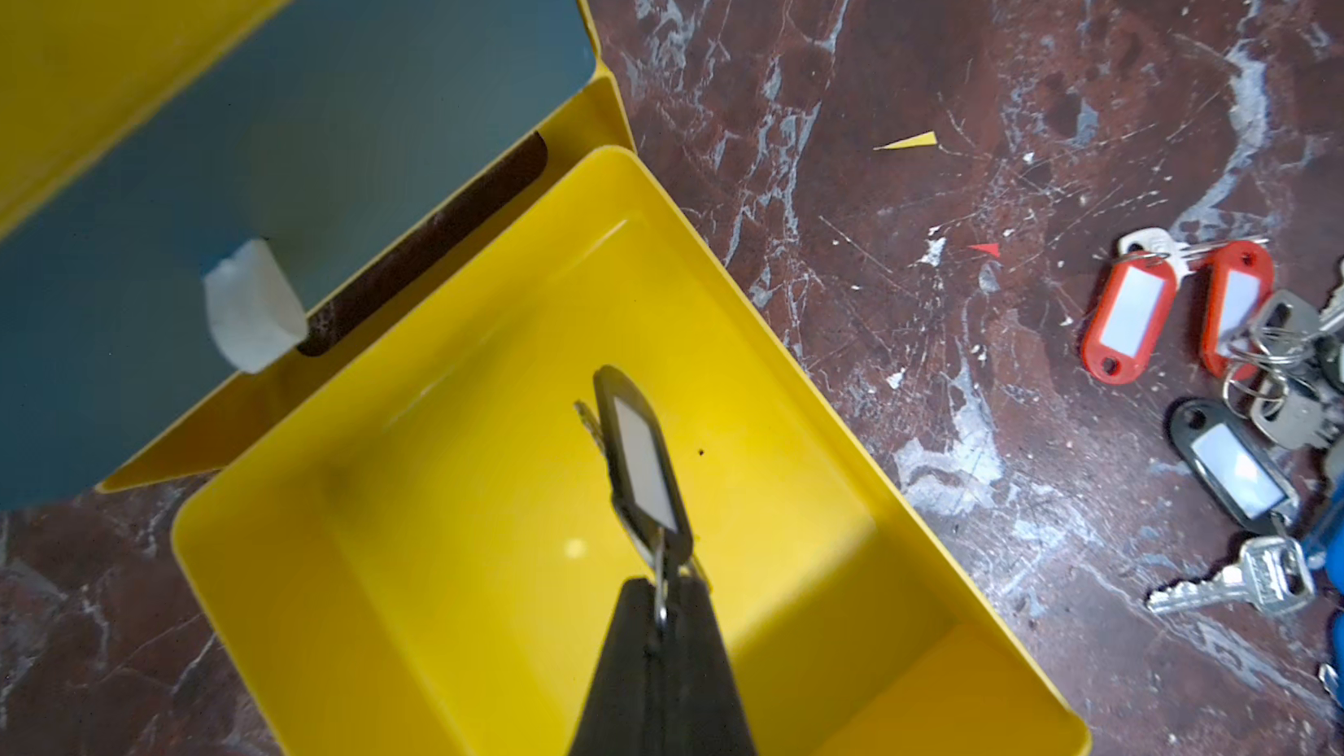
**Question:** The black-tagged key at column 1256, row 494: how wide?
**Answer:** 23 millimeters

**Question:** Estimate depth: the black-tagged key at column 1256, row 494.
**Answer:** 195 millimeters

